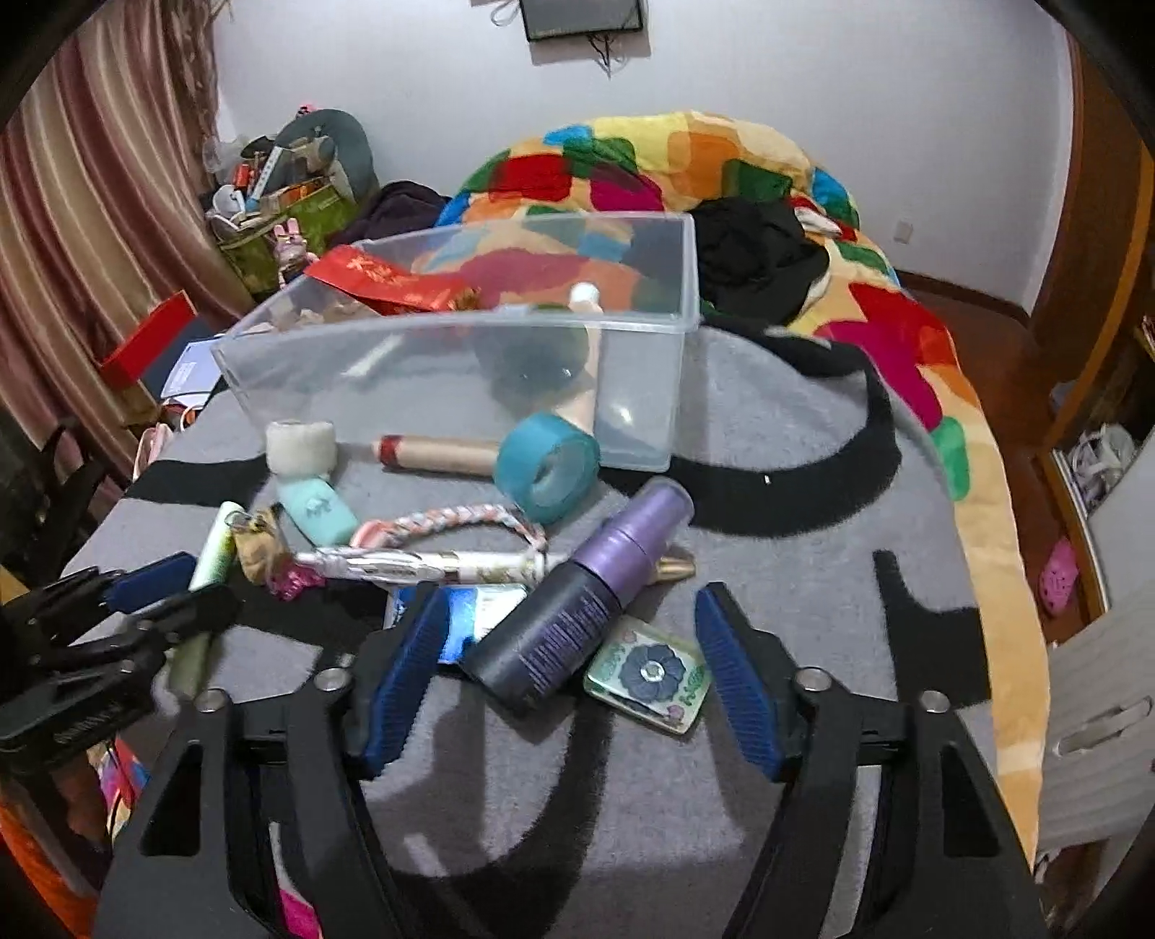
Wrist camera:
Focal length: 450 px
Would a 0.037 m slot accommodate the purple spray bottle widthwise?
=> Yes
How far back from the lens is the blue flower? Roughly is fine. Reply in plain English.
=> I'd estimate 0.12 m.
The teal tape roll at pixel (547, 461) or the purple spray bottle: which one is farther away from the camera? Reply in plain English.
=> The teal tape roll.
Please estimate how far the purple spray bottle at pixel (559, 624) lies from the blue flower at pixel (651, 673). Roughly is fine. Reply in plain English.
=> Around 0.03 m, point to point.
